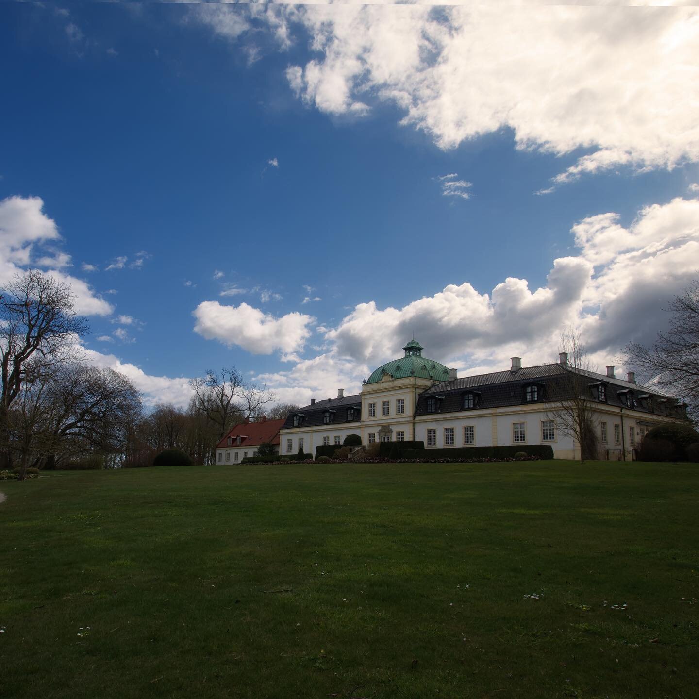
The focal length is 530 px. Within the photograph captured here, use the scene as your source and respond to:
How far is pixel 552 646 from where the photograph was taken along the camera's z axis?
219 inches

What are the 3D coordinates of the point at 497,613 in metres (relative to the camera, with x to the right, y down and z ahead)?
(1.78, 3.18, 6.43)

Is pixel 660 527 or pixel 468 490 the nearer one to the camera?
pixel 660 527

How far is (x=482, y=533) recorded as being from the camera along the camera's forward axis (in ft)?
34.6

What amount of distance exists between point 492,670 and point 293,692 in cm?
189

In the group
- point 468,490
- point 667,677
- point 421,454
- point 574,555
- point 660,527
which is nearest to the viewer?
point 667,677

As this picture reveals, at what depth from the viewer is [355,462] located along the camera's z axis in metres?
39.3

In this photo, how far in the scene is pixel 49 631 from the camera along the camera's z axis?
604cm

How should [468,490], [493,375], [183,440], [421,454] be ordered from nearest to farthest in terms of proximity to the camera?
[468,490] → [421,454] → [493,375] → [183,440]

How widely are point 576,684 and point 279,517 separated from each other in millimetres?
8751

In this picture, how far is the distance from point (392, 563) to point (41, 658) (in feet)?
16.1

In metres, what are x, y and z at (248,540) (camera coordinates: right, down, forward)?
(-1.94, 3.66, 10.24)

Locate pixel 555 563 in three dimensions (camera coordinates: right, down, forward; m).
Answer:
(3.25, 3.39, 8.45)

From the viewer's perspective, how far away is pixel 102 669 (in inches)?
202

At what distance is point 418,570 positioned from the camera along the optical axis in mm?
8086

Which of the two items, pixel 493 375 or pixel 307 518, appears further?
pixel 493 375

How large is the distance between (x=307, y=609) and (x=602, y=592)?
3942 millimetres

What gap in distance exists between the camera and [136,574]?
26.6 feet

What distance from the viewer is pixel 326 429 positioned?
203ft

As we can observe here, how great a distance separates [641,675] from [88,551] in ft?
28.4

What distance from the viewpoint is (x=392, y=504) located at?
14.7 m

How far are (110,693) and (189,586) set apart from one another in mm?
2892
